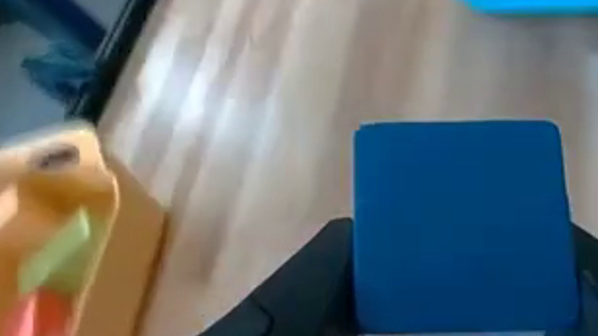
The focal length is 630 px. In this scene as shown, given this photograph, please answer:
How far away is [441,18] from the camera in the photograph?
40.7cm

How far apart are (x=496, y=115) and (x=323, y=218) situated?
0.382 feet

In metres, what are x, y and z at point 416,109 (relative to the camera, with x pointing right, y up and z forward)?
(0.072, 0.035, 0.377)

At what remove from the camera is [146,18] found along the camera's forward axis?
2.077 ft

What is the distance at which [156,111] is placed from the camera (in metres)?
0.534

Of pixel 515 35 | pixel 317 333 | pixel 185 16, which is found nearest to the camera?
pixel 317 333

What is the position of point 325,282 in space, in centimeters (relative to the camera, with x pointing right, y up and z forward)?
(0.4, -1.4, 8.0)

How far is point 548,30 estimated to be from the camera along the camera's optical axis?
351 millimetres

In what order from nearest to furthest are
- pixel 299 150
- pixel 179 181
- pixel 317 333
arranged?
pixel 317 333 → pixel 299 150 → pixel 179 181

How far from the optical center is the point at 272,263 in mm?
377

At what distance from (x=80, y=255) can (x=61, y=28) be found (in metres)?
1.597

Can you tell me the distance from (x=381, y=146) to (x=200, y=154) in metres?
0.394

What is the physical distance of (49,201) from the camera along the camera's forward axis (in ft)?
1.535

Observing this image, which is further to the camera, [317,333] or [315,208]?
[315,208]

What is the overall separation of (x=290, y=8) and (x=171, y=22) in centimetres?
14.3

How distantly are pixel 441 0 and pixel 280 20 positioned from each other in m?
0.145

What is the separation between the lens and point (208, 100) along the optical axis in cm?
50.4

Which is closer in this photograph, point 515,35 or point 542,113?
point 542,113

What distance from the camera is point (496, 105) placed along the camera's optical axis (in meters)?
0.345

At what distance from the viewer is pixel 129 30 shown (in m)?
0.619

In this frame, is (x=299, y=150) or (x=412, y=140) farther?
(x=299, y=150)

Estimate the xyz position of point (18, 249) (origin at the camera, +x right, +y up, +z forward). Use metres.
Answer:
(-0.198, -0.058, 0.486)
